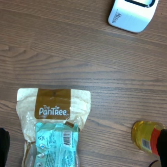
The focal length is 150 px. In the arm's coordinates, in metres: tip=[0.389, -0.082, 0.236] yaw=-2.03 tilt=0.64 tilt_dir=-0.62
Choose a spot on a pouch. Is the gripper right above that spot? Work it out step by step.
Pouch: pixel (53, 125)
Where the gripper would land: (67, 118)
Gap right in the image ~ -0.028 m
Gap up in the image ~ -0.012 m
Image right, in the arm's axes = (cos(yaw), sin(yaw)) = (cos(-2.03), sin(-2.03)) = (-0.443, -0.896)
Image up, in the arm's axes = (-sin(yaw), cos(yaw)) = (0.896, -0.443)
Move = gap right * image right + gap up * image up = -0.028 * (-0.443, -0.896) + (-0.012) * (0.896, -0.443) = (0.002, 0.030) m
Goal = tip + move = (0.389, -0.082) + (0.002, 0.030) = (0.391, -0.052) m
Length of the move = sqrt(0.002**2 + 0.030**2) = 0.030 m
Lined up (within 0.02 m)? 0.030 >= 0.02, so no
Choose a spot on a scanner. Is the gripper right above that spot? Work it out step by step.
Scanner: pixel (133, 13)
Where the gripper would land: (67, 118)
Gap right in the image ~ 0.135 m
Gap up in the image ~ 0.222 m
Image right, in the arm's axes = (cos(yaw), sin(yaw)) = (cos(-2.03), sin(-2.03)) = (-0.443, -0.896)
Image up, in the arm's axes = (-sin(yaw), cos(yaw)) = (0.896, -0.443)
Move = gap right * image right + gap up * image up = 0.135 * (-0.443, -0.896) + 0.222 * (0.896, -0.443) = (0.139, -0.219) m
Goal = tip + move = (0.389, -0.082) + (0.139, -0.219) = (0.528, -0.301) m
Length of the move = sqrt(0.139**2 + (-0.219)**2) = 0.259 m
Lined up (within 0.02 m)? 0.259 >= 0.02, so no
